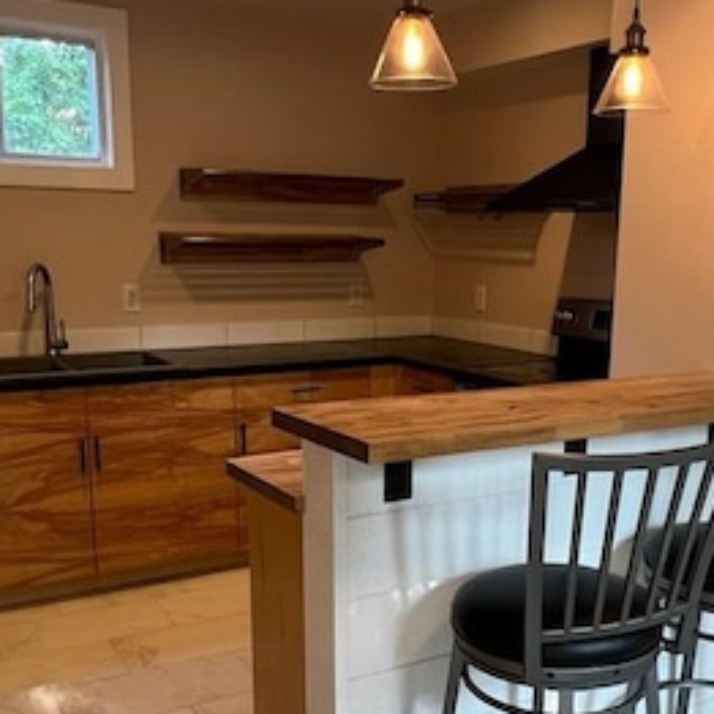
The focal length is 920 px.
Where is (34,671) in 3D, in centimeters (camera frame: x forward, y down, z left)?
(312, 109, 110)

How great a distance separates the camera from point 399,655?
1.96 m

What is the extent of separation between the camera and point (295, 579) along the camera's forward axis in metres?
2.05

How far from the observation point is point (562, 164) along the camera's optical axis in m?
3.89

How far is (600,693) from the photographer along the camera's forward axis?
7.54ft

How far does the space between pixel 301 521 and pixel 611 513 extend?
29.9 inches

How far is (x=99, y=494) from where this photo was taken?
3.71 meters

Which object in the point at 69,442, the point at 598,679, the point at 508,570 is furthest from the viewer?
the point at 69,442

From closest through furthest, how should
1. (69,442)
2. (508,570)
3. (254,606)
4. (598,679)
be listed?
(598,679) → (508,570) → (254,606) → (69,442)

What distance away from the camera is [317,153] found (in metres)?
4.67

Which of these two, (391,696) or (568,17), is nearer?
(391,696)

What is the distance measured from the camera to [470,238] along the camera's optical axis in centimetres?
482

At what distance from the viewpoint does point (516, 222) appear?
14.8ft

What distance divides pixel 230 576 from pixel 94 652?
2.72 feet

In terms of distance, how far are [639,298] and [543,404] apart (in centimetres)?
94

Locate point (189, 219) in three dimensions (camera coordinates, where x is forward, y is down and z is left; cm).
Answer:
(440, -62, 76)

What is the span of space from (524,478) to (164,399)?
2086mm

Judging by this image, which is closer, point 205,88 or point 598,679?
point 598,679

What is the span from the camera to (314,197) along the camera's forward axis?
4.54 meters

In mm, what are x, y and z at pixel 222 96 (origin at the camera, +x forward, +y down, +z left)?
(4402, -1173, 604)

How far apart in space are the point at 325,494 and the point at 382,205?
3.24m

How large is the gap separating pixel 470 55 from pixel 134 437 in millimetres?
2234
